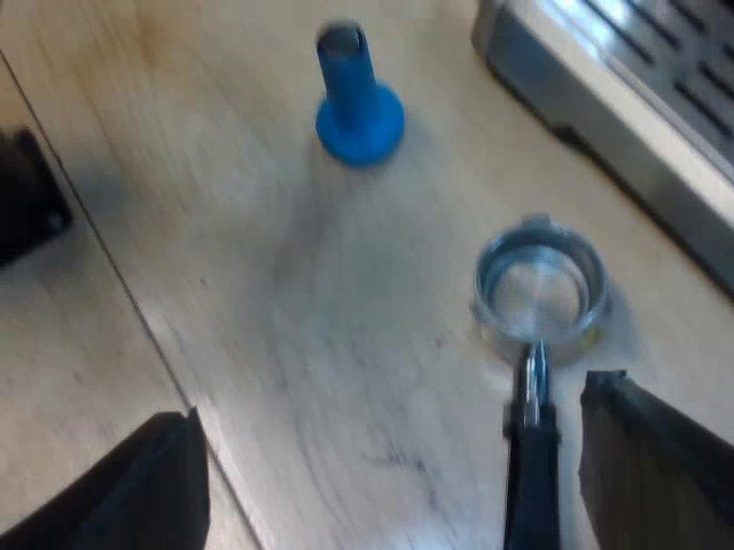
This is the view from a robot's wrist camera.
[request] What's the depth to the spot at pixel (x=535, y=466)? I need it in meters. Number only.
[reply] 0.300
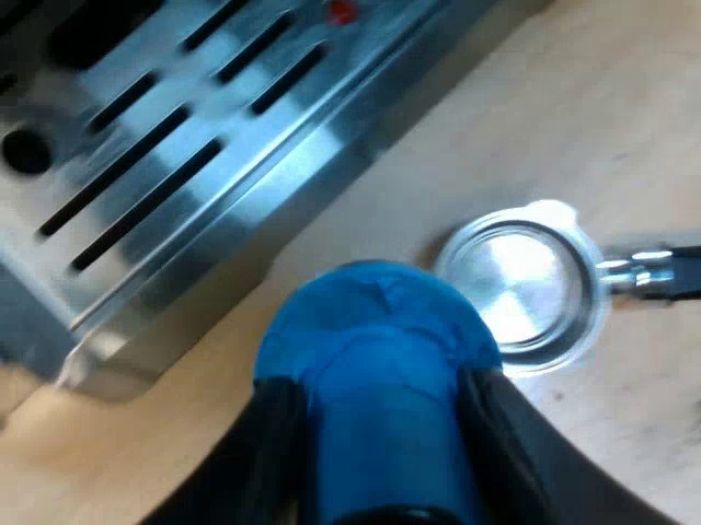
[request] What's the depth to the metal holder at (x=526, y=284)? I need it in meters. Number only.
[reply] 0.253
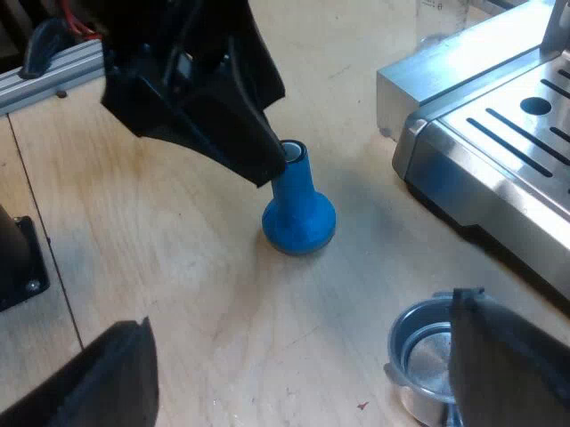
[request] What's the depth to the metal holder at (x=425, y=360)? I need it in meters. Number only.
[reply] 0.281
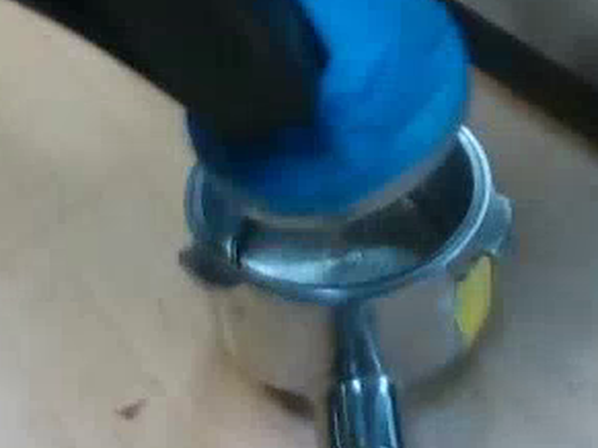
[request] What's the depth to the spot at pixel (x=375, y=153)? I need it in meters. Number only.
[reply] 0.200
